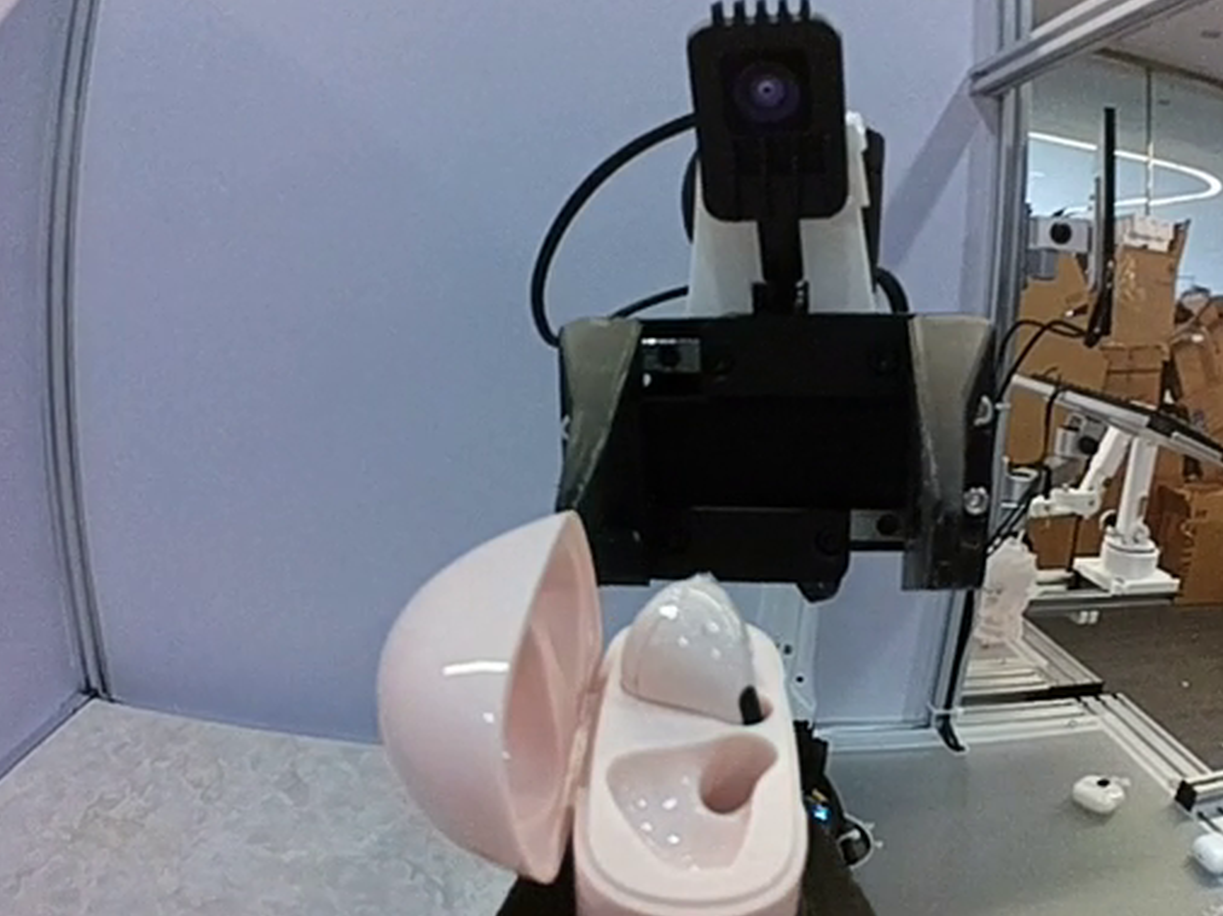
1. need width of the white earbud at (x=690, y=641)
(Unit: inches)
Approx. 0.5 inches.
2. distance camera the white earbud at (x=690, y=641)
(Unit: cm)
Approx. 8.2 centimetres.
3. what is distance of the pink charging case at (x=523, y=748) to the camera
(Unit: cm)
Approx. 6.5 centimetres.
